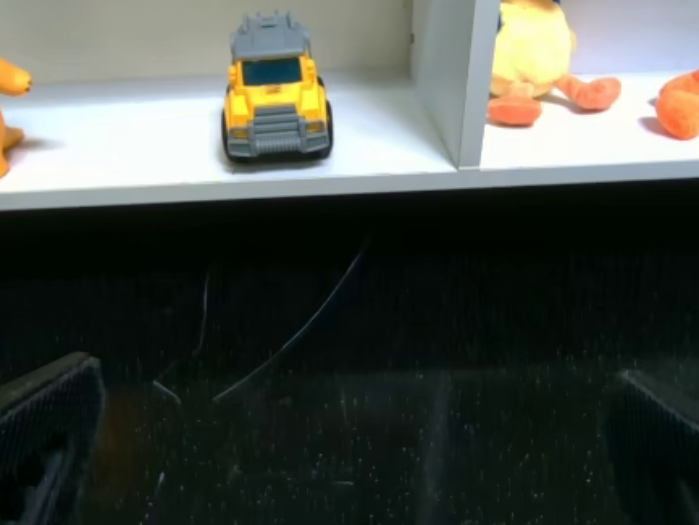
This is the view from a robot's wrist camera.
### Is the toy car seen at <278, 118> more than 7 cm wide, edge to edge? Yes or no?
no

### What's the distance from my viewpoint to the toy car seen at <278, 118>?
approx. 27.4 cm

